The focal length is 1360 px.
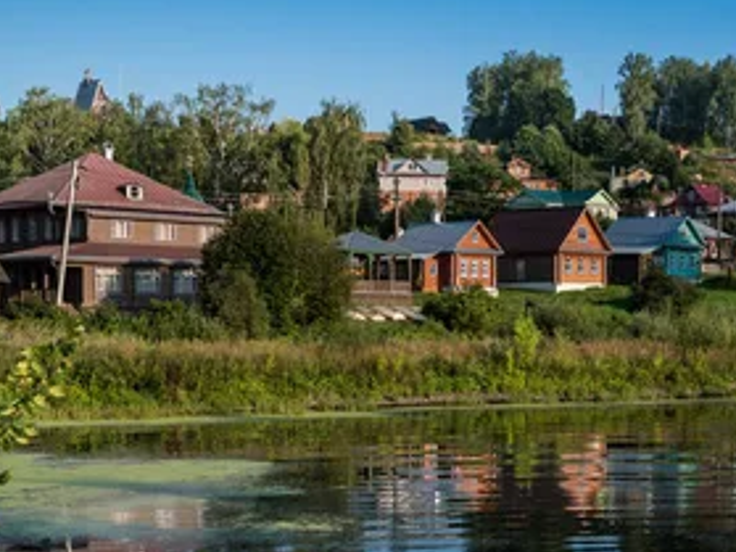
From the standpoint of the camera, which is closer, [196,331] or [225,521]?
[225,521]

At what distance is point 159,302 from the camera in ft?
217

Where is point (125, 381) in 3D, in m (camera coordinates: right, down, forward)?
(-7.69, 3.39, 44.27)

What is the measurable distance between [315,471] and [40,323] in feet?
101

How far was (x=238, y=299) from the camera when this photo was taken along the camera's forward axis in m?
56.6

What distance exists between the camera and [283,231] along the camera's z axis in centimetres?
6143

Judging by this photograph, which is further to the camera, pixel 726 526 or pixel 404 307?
pixel 404 307

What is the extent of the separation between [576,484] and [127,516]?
8.50 metres

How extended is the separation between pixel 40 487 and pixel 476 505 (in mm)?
8594

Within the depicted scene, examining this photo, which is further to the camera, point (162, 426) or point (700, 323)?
point (700, 323)

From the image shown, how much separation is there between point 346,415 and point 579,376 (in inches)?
441

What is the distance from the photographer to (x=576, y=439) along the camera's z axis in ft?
116

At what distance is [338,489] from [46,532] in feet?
20.7

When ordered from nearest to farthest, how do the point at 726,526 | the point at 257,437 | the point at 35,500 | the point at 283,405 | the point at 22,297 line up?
the point at 726,526
the point at 35,500
the point at 257,437
the point at 283,405
the point at 22,297

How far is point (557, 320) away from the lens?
2556 inches

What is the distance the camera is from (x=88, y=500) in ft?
81.0

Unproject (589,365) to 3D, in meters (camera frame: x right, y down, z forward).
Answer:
(8.47, 3.43, 51.35)

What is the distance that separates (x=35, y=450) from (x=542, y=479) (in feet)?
43.3

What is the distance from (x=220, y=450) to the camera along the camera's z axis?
33660mm

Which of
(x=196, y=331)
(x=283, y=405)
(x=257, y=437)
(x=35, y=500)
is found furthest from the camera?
(x=196, y=331)

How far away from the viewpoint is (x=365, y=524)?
21.7 metres

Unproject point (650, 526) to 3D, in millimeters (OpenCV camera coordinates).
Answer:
(4350, 3875, 20568)

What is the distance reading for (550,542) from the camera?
63.8 feet
